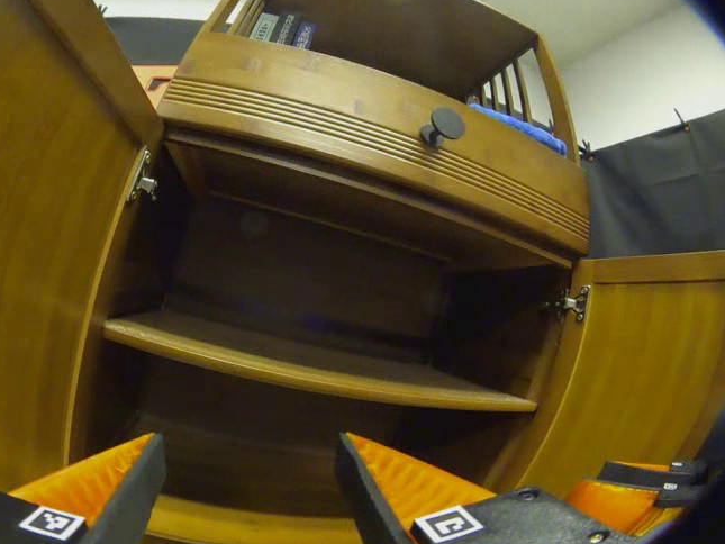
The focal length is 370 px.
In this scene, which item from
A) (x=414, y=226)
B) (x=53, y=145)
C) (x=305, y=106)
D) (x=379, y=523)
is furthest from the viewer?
(x=414, y=226)

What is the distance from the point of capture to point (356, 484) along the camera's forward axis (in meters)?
0.107

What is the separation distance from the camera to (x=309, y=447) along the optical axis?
0.651m

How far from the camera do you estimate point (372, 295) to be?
68.0cm

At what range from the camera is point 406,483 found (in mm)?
99

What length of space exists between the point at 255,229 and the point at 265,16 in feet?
1.603

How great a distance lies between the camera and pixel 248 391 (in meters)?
0.588

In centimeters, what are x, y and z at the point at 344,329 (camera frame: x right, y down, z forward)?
(-3.1, 12.3, 67.0)

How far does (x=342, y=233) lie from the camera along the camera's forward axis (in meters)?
0.639

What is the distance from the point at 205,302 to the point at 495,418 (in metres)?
0.523

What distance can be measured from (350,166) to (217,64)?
0.620 ft

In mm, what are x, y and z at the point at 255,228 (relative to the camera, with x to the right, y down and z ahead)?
(-178, -83, 581)

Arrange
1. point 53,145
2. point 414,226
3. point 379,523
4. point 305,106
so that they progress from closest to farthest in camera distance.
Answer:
point 379,523 → point 53,145 → point 305,106 → point 414,226

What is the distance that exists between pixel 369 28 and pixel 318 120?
583 millimetres

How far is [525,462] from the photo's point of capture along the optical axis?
0.389m

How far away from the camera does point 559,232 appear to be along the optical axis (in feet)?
1.385

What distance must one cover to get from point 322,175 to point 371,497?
303mm

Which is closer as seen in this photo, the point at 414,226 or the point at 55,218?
the point at 55,218

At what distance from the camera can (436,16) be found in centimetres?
59.3

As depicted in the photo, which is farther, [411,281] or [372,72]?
[411,281]

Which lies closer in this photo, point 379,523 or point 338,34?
point 379,523

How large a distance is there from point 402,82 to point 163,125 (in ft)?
0.893

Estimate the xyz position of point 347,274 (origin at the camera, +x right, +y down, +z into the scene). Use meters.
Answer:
(-0.026, 0.006, 0.654)
